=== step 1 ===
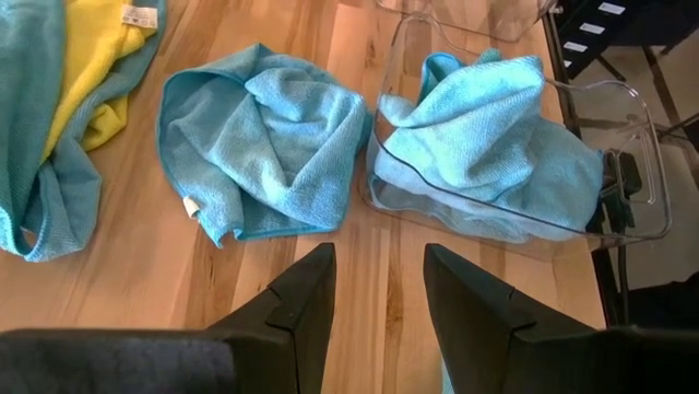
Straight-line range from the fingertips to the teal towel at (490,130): 190 millimeters.
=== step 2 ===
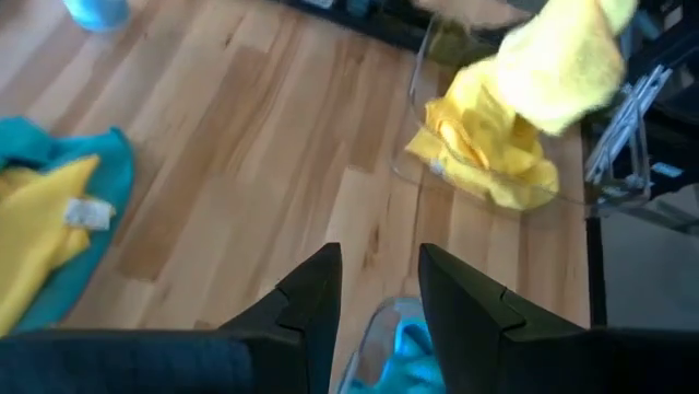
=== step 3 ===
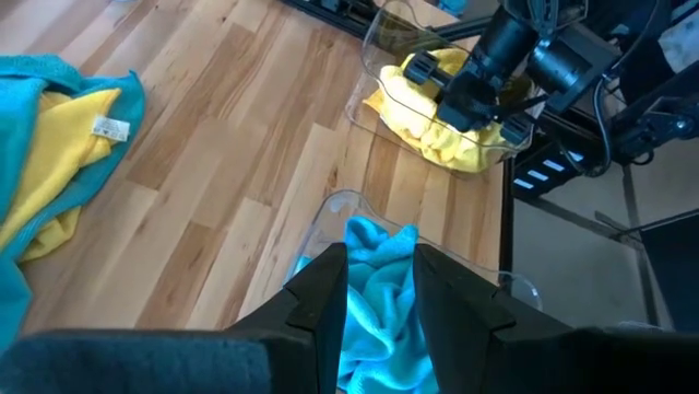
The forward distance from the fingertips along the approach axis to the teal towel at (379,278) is 201 millimeters.
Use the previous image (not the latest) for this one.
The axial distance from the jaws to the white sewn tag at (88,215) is 166 millimeters.
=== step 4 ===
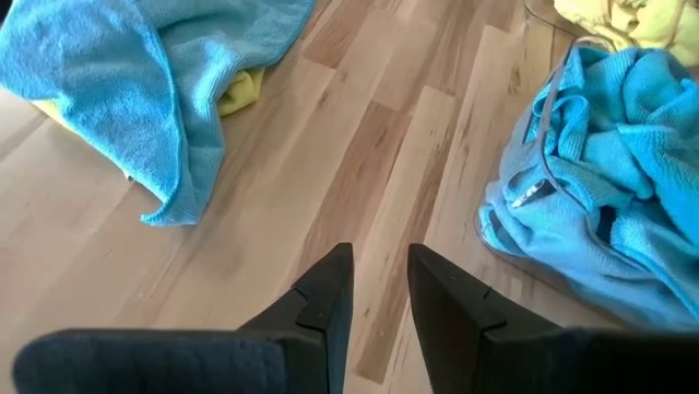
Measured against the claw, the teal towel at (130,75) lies left.
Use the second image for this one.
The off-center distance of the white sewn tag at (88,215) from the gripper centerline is 226 millimeters left.
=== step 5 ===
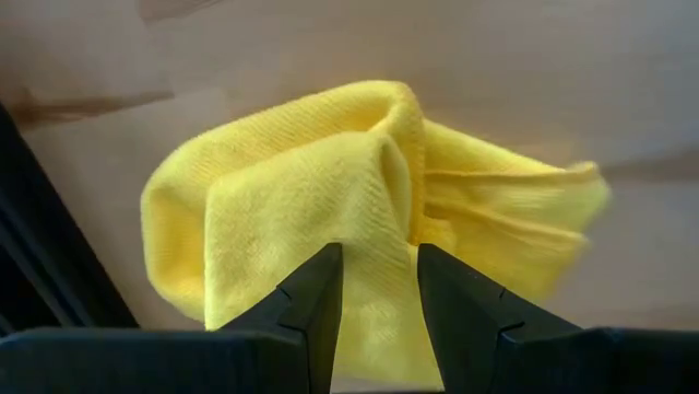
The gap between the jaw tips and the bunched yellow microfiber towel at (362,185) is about 26 millimeters.
